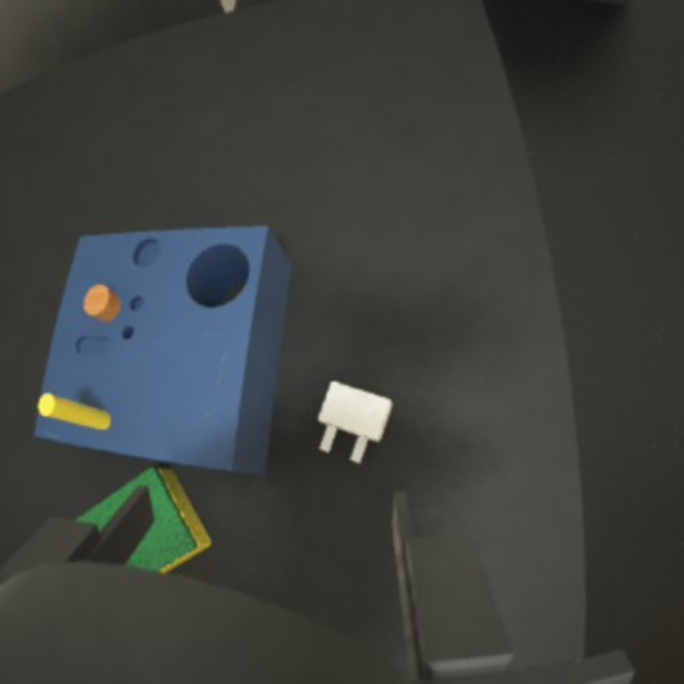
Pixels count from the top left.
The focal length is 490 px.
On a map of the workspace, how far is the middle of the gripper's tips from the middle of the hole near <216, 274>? 165 millimetres.
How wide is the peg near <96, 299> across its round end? 22 millimetres.
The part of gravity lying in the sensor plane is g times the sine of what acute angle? 20 degrees.
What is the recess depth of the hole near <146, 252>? 7 millimetres.
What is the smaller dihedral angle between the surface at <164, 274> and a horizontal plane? 0 degrees.
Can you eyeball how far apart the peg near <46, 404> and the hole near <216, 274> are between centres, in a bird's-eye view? 124 millimetres.
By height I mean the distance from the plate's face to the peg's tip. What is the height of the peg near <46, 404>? 57 millimetres.
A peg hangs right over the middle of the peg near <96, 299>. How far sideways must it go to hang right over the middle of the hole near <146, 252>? 48 millimetres.
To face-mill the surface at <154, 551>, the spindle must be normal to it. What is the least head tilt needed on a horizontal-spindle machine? 90 degrees.
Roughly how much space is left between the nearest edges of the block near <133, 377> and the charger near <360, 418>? 37 millimetres.
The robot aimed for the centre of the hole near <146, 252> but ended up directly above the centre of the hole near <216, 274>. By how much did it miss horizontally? 64 millimetres.
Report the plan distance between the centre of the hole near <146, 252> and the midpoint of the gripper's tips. 220 millimetres.
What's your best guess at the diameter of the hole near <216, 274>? 46 millimetres.
